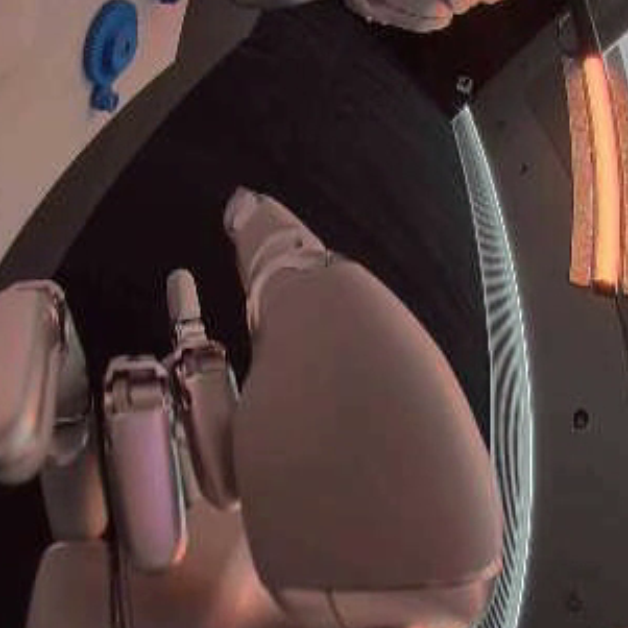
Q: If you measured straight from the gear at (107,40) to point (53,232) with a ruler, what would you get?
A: around 6.3 inches
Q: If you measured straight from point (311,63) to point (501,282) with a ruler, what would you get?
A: around 55.4 inches
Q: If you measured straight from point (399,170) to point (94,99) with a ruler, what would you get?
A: around 55.2 inches
